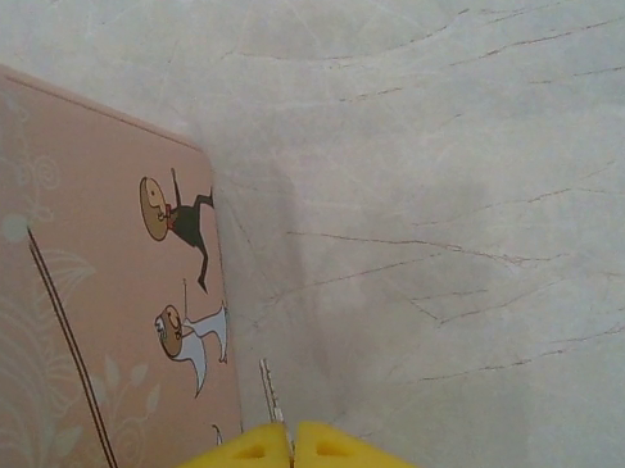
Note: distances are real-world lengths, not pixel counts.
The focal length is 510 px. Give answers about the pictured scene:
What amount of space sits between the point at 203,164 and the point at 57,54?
0.190ft

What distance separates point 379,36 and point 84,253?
8.5cm

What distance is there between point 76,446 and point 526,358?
3.80 inches

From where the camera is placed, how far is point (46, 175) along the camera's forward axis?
77mm

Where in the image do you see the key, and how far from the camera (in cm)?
[273,401], 12.8 cm

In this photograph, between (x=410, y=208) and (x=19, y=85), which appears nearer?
(x=19, y=85)

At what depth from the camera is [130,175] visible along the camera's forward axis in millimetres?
97

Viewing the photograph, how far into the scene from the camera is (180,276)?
10.9cm

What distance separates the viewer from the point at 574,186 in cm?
11.6

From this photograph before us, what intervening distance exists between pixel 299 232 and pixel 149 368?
51 millimetres

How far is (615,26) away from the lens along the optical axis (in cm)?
11.4

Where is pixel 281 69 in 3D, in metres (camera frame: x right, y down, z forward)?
(-0.008, -0.041, 0.129)

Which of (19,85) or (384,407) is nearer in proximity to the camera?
(19,85)

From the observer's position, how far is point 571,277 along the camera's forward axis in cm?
11.6

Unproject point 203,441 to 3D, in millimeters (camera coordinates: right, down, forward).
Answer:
(-24, 46, 108)

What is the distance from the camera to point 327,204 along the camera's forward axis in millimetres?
127

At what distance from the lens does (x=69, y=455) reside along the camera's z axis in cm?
7.1

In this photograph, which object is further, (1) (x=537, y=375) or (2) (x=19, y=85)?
(1) (x=537, y=375)
